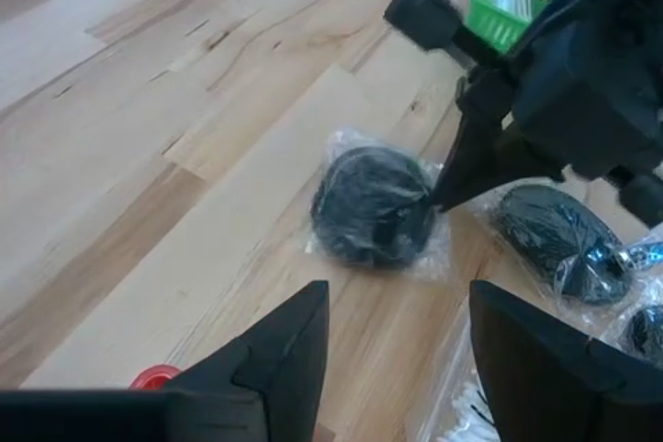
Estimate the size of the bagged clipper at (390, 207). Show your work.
True span: about 8.5 cm
Endpoints: (319, 188), (446, 223)
Apparent span = sqrt((446 - 319)^2 + (223 - 188)^2) = 132 px
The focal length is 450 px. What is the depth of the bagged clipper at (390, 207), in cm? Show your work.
Distance from the camera = focal length * true span / apparent span = 450 * 8.5 / 132 = 29.0 cm
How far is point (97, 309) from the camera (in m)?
0.215
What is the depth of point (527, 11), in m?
0.412
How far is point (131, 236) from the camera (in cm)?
23.9
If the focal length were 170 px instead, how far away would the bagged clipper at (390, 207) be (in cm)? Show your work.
Distance from the camera = focal length * true span / apparent span = 170 * 8.5 / 132 = 10.9 cm
